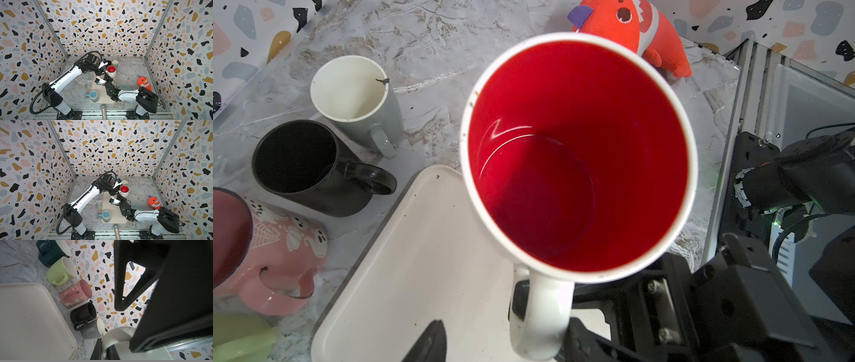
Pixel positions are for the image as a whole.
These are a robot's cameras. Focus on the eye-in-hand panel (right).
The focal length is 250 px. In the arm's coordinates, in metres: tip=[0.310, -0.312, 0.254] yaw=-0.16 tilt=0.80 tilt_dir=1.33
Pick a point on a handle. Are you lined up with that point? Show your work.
Handle: at (541, 313)
Spot straight below the gripper: (490, 301)
Gap right in the image: about 0.012 m
Gap up in the image: about 0.008 m (measured in the arm's xy plane; from this camera angle, the point appears below the landing spot)
Image right, in the arm's axes = (cos(yaw), sin(yaw)) = (cos(-0.16), sin(-0.16)) = (0.987, -0.159)
Image up, in the arm's axes = (-sin(yaw), cos(yaw)) = (0.159, 0.987)
Move = gap right * image right + gap up * image up = 0.012 * (0.987, -0.159) + 0.008 * (0.159, 0.987) = (0.013, 0.006) m
Target = tip + move = (0.310, -0.312) + (0.013, 0.006) = (0.323, -0.306) m
Distance to move = sqrt(0.013^2 + 0.006^2) = 0.014 m
Lined up (within 0.02 m)? 0.014 < 0.02, so yes
